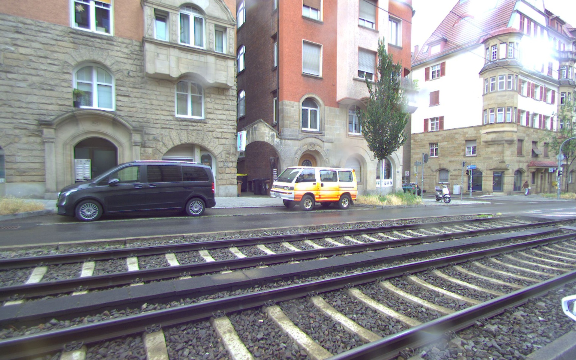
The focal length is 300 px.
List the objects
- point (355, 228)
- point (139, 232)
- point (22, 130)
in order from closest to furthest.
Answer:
point (355, 228) → point (139, 232) → point (22, 130)

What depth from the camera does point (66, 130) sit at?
1246cm

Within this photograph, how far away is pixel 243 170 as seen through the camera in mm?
23129

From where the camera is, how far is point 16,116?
11633 millimetres

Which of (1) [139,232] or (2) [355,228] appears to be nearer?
(2) [355,228]

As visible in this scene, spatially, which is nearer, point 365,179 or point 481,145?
point 365,179

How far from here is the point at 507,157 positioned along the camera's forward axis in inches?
1278

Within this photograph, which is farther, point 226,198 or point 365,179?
point 365,179

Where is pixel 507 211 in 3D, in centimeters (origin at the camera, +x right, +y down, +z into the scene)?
(1013, 129, 1375)

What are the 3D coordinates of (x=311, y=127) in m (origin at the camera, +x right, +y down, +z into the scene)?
(1.41, -3.43, 19.31)

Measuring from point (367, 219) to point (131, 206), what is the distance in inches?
306

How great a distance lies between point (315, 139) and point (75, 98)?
1258 centimetres

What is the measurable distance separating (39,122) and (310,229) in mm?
11680

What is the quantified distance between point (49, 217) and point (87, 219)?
1.26 meters

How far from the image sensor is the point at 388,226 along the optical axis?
928 cm

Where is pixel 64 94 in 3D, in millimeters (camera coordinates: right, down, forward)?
(-9434, -3543, 12366)

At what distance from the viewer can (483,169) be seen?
1308 inches

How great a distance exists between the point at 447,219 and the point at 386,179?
12453mm

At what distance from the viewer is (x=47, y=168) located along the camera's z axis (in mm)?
11998

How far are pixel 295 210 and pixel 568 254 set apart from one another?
864 centimetres

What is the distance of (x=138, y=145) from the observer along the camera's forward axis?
1385cm

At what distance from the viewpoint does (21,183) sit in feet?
38.6

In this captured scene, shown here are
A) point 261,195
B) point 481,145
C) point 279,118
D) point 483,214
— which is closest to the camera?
point 483,214
